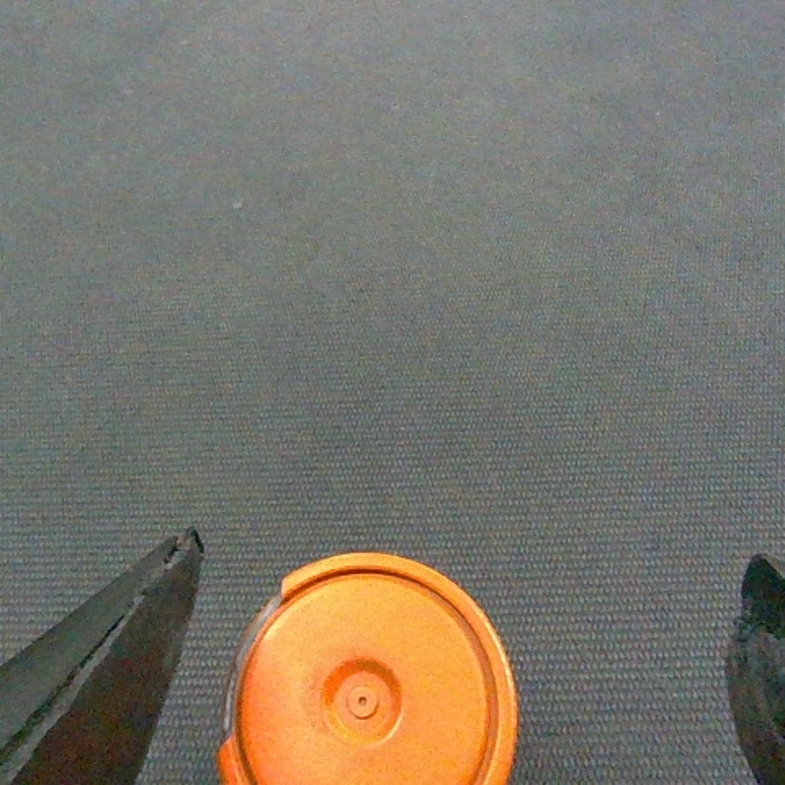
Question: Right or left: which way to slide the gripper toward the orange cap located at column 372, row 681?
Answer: left

